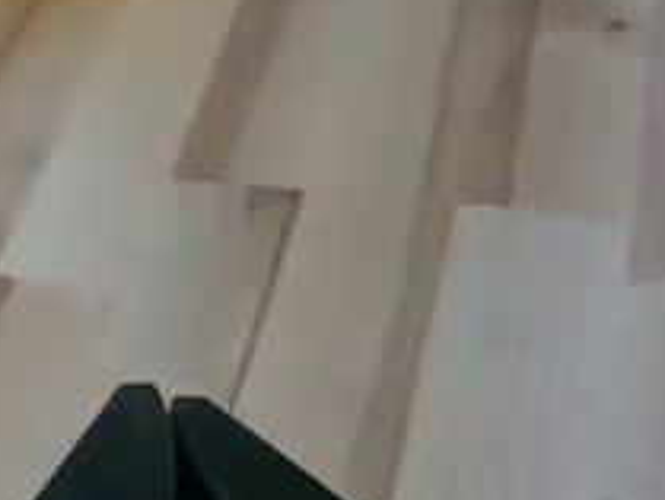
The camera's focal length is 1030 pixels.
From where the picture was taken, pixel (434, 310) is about 11.1 inches away.
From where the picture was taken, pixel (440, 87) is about 13.0 inches away.
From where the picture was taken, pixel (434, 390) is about 10.5 inches away.
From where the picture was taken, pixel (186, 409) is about 4.0 inches away.
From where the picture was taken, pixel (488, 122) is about 12.6 inches away.
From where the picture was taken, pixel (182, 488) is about 3.3 inches away.
